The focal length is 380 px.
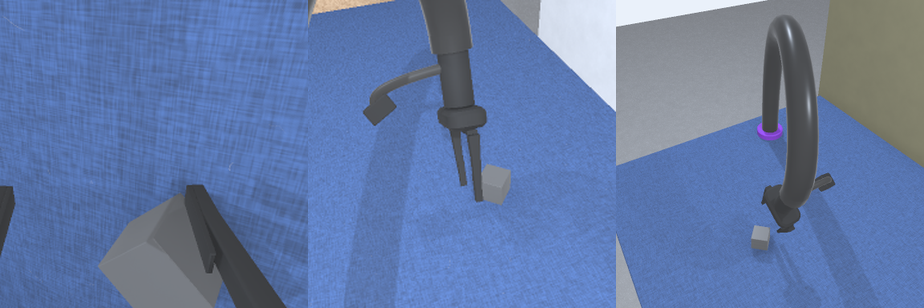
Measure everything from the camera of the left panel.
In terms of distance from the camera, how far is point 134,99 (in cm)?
18.4

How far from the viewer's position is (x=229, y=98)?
0.168 m

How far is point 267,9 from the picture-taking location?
0.489 ft

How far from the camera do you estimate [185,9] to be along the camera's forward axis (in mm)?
158

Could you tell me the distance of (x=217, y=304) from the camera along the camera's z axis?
221 mm

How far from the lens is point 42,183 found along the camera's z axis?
0.759ft

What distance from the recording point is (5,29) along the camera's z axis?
0.192 meters

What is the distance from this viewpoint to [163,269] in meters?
0.169

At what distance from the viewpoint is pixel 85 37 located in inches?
7.02
